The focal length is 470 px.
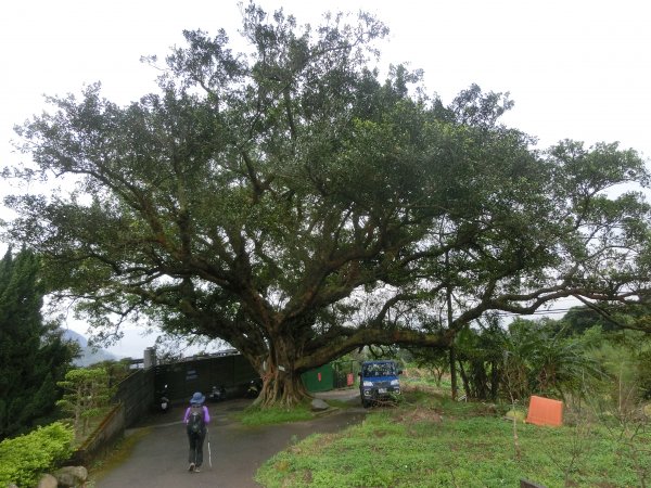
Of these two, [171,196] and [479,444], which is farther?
[171,196]

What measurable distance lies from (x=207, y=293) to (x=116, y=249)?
8578 millimetres

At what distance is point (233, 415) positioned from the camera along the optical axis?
1806 cm

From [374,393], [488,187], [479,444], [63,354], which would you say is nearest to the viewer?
[479,444]

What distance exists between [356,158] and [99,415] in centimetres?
929

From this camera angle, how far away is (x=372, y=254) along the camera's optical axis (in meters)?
14.8

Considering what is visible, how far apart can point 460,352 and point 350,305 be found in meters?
6.88

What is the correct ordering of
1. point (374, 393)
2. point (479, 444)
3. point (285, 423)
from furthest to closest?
point (374, 393), point (285, 423), point (479, 444)

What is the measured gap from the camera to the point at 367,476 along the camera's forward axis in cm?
738

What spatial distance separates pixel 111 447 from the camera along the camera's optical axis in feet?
39.1

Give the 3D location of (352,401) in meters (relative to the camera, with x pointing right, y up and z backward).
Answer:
(1.17, -6.93, -20.64)

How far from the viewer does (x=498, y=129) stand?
551 inches

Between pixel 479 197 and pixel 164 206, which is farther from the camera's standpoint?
pixel 164 206

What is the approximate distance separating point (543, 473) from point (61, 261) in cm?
1321

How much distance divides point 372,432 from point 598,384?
6143 millimetres

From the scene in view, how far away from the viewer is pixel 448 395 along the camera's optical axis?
20969 mm

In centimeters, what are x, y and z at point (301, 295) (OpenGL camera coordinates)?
(-88, -186, -1697)

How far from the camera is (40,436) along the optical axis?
8.41 meters

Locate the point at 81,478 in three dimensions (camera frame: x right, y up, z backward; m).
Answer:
(-4.60, -4.44, -8.89)

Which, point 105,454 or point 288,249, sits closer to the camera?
point 105,454

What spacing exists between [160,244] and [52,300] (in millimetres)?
4863

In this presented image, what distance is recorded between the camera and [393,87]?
1405 cm

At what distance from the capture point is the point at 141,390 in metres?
19.5
